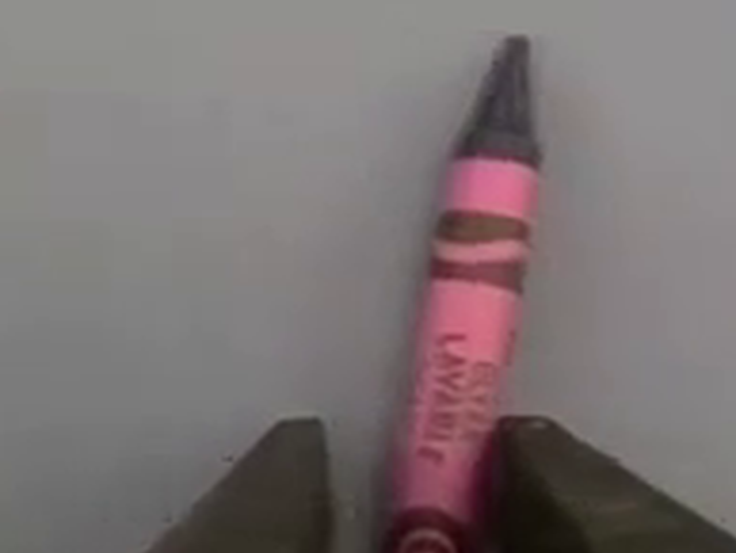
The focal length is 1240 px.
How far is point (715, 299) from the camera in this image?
4.53 inches

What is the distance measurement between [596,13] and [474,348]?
1.40 inches

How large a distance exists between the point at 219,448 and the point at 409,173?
3.0cm

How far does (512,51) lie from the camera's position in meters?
0.112

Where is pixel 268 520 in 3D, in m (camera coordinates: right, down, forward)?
(-0.007, 0.016, 0.083)

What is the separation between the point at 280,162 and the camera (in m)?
0.109

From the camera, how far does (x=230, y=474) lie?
0.308 ft

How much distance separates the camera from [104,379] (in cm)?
10.3

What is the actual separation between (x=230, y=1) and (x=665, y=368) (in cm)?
5.1

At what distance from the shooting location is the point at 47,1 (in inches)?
4.23

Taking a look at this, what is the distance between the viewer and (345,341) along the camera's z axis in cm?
10.8

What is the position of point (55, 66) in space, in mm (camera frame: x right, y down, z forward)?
(-27, -18, 107)

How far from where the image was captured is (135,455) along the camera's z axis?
103 millimetres

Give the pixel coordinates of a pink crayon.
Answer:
(436,432)

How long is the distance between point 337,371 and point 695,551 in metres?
0.036
